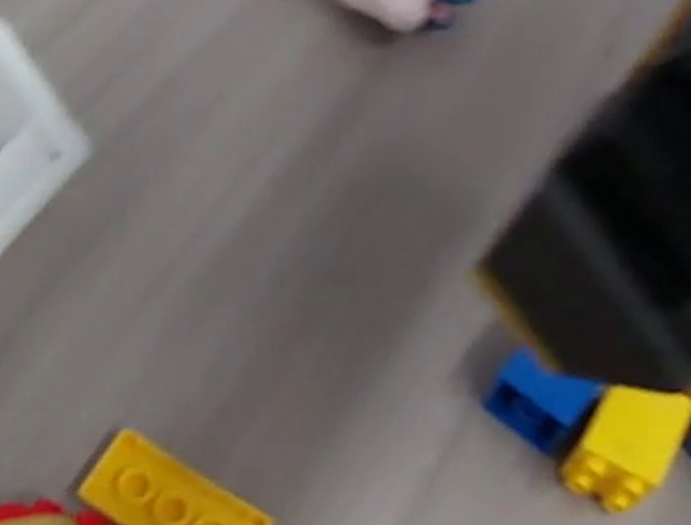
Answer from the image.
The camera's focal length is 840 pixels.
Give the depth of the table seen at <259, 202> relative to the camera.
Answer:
360mm.
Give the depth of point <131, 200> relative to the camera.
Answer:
358mm.
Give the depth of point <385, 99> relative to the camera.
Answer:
398mm.
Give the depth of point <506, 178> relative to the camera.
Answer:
374mm.
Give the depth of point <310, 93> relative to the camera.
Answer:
397mm.
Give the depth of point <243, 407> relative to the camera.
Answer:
309mm.
